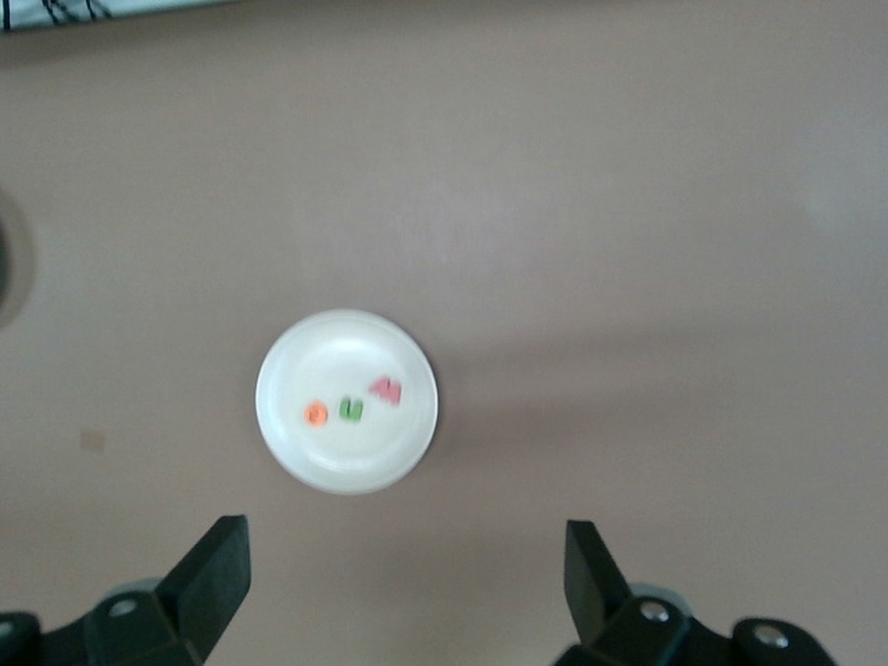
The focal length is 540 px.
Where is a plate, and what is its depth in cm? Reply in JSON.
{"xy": [347, 389], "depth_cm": 59.6}
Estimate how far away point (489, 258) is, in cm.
57.8
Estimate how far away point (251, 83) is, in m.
0.572
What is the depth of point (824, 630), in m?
0.592
